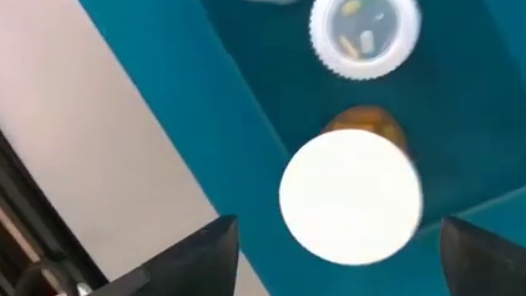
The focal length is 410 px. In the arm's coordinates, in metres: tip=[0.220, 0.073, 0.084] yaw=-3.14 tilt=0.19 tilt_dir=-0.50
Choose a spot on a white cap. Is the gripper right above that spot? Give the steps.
White cap: at (352, 189)
Going straight down, the gripper lands at: (343, 222)
Error right in the image ≈ 0.002 m
Error up in the image ≈ 0.010 m
Image right, in the arm's axes = (cos(yaw), sin(yaw)) = (cos(-3.14), sin(-3.14)) = (-1.000, -0.002)
Image up, in the arm's axes = (-sin(yaw), cos(yaw)) = (0.002, -1.000)
Move = error right × image right + error up × image up = 0.002 × (-1.000, -0.002) + 0.010 × (0.002, -1.000) = (-0.002, -0.010) m
Goal = tip + move = (0.220, 0.073) + (-0.002, -0.010) = (0.218, 0.063) m
Distance to move = √((-0.002)² + (-0.010)²) = 0.010 m
Lined up (within 0.02 m)? 0.010 < 0.02, so yes
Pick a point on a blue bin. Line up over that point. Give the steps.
Blue bin: at (504, 96)
Going straight down, the gripper lands at: (343, 222)
Error right in the image ≈ 0.061 m
Error up in the image ≈ 0.030 m
Image right, in the arm's axes = (cos(yaw), sin(yaw)) = (cos(-3.14), sin(-3.14)) = (-1.000, -0.002)
Image up, in the arm's axes = (-sin(yaw), cos(yaw)) = (0.002, -1.000)
Move = error right × image right + error up × image up = 0.061 × (-1.000, -0.002) + 0.030 × (0.002, -1.000) = (-0.061, -0.030) m
Goal = tip + move = (0.220, 0.073) + (-0.061, -0.030) = (0.159, 0.043) m
Distance to move = √((-0.061)² + (-0.030)²) = 0.068 m
Already lined up (within 0.02 m)? 0.068 ≥ 0.02, so no
